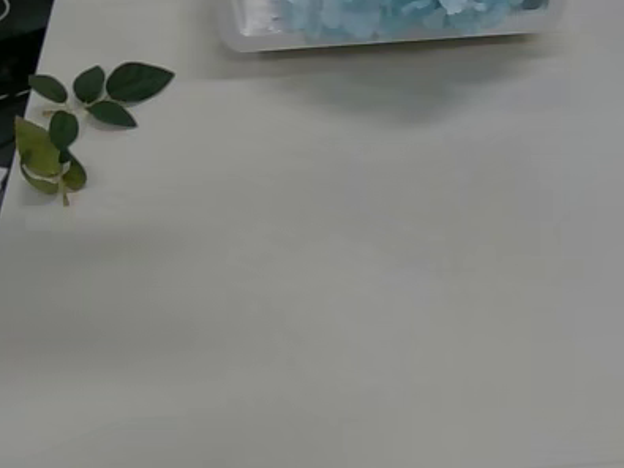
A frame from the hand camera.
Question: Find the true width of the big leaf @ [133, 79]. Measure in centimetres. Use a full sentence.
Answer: Side to side, the width of the big leaf @ [133, 79] is about 6.7 cm.

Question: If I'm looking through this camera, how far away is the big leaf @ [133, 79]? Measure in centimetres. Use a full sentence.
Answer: The picture puts the big leaf @ [133, 79] at a depth of 67.5 cm.

